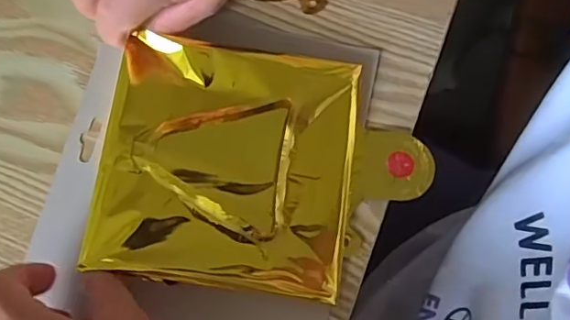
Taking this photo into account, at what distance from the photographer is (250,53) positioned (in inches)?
11.95

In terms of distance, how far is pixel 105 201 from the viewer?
0.271m

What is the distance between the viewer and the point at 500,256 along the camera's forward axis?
340mm

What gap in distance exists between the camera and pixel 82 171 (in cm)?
29.3

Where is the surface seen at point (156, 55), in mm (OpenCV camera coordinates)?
(-72, -58, 291)

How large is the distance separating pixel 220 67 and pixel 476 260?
0.668 feet

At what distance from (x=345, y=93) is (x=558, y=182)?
13.2 centimetres

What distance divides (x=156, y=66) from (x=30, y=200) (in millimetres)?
102

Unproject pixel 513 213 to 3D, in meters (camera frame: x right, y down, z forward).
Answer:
(0.138, 0.033, 0.334)

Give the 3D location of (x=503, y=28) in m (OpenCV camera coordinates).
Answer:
(0.510, -0.308, 1.295)

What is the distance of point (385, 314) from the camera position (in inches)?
15.99

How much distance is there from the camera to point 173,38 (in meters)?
0.294

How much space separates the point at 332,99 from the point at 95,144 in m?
0.137

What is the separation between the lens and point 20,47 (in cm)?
31.3

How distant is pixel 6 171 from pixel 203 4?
0.474ft

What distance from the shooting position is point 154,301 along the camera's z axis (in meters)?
0.274

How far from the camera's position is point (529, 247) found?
1.072 feet
